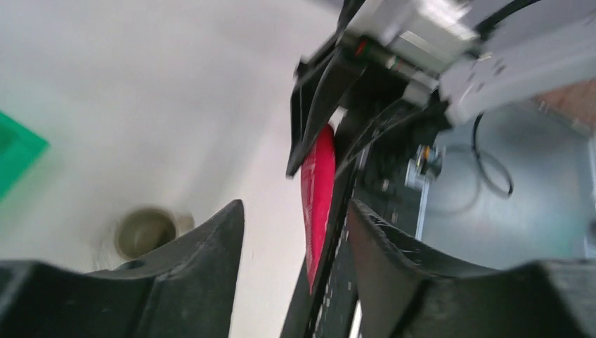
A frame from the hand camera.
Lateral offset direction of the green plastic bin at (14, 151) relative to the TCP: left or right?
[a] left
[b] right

[a]

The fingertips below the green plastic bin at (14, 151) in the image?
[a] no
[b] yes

[b]

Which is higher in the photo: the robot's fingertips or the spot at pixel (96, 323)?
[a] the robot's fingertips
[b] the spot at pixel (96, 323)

[a]

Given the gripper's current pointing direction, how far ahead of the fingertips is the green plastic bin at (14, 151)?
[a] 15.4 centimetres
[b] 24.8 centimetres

[a]

